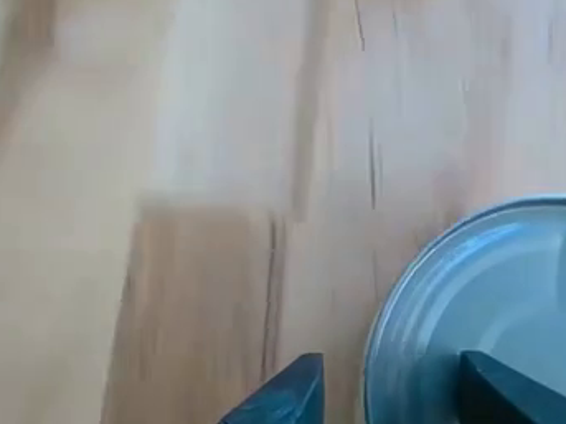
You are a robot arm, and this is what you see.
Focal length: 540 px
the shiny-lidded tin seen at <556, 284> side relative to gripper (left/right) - right
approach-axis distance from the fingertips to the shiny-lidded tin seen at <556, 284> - 12 millimeters
